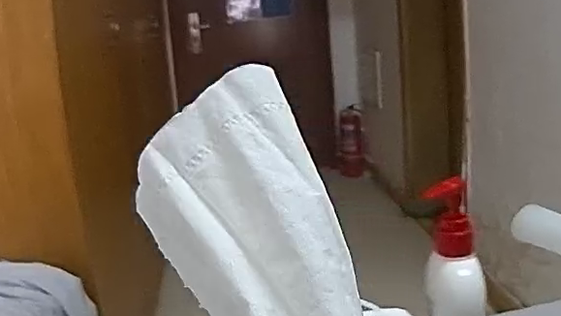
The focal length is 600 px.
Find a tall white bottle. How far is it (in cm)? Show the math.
Pixel: (457, 289)
Edges: (427, 297), (485, 293)
Apparent size = √((485 − 427)² + (297 − 293)²) = 58 px
Actual size ≈ 4.1 cm
Distance = focal length × actual size ÷ apparent size = 600 × 4.1 ÷ 58 = 42.4 cm
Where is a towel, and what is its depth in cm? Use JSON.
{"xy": [231, 197], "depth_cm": 13.4}
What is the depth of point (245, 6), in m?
3.68
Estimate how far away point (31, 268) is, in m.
1.33
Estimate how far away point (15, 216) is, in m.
1.34
